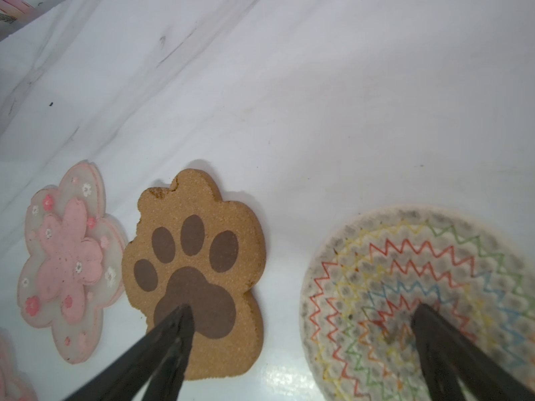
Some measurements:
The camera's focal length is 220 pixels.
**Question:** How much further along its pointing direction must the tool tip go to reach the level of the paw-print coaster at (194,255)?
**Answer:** 5.0 cm along the approach axis.

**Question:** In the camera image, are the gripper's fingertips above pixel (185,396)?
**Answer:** Yes.

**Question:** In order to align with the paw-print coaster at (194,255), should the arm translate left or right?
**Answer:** The paw-print coaster at (194,255)? left.

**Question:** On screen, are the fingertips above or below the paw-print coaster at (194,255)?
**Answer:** In the photo, the fingertips are below the paw-print coaster at (194,255).

